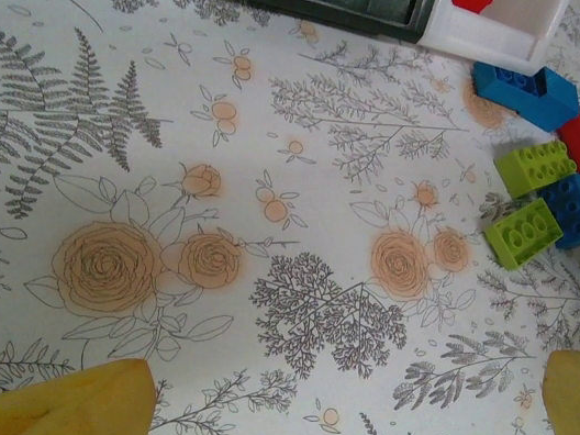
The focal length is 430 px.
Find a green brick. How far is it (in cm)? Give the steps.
Location: (530, 230)
Endpoints: (512, 213), (535, 254)
Apparent size = sqrt((535 - 512)**2 + (254 - 213)**2) = 47 px
Physical size ~ 3.2 cm
Distance from the camera = focal length * physical size / apparent size = 430 * 3.2 / 47 = 29.3 cm
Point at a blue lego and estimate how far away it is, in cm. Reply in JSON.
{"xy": [571, 200], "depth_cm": 30.8}
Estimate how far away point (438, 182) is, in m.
0.29
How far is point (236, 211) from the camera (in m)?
0.21
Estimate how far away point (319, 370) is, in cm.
20.0
